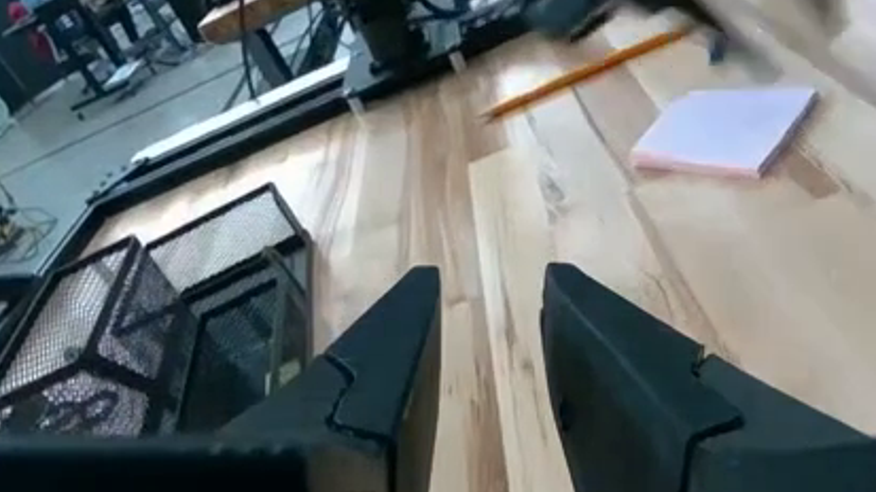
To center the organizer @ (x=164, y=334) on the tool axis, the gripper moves 0.16 metres left and 0.14 metres down.
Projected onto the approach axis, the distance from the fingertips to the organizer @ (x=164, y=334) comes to 0.21 metres.
